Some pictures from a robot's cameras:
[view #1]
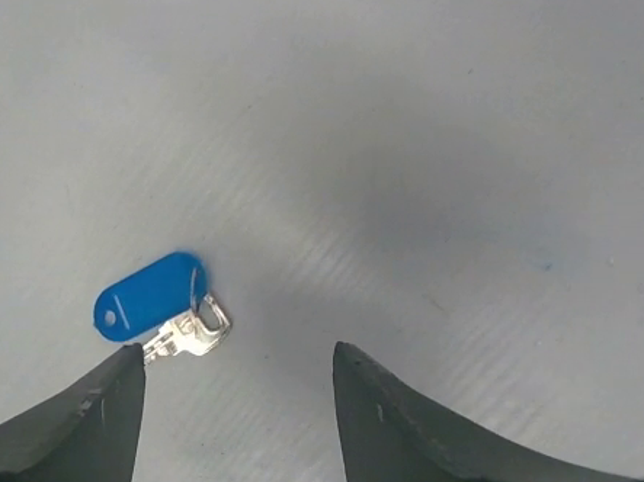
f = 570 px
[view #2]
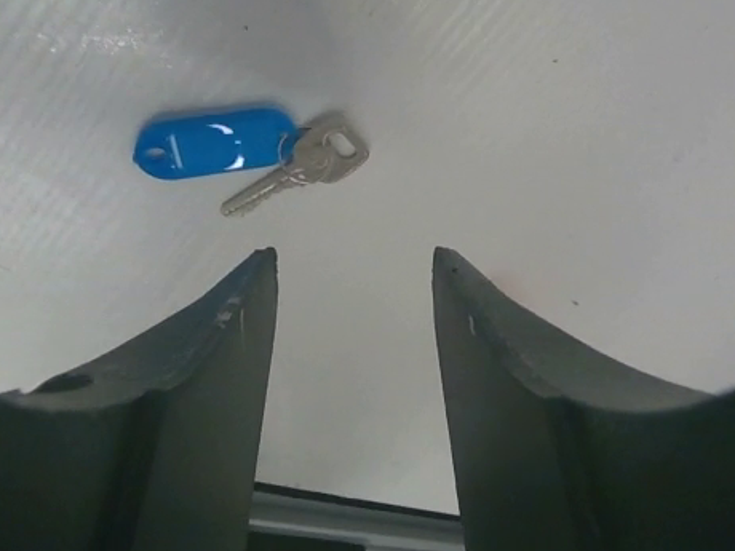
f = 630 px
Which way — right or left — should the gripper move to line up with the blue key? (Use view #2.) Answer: Left.
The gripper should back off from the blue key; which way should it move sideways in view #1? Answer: Right.
